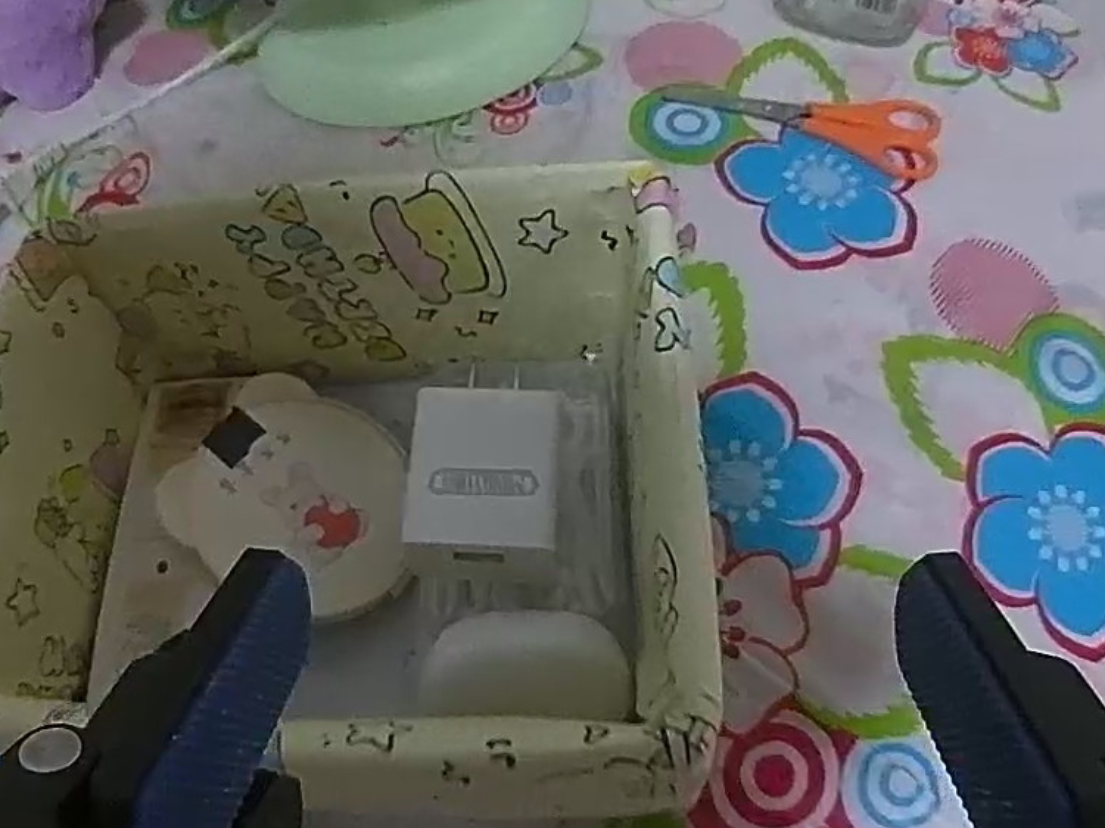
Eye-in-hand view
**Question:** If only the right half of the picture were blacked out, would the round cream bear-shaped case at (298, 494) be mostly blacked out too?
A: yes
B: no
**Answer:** B: no

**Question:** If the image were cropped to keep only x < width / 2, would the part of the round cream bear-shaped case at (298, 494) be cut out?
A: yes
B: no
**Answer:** B: no

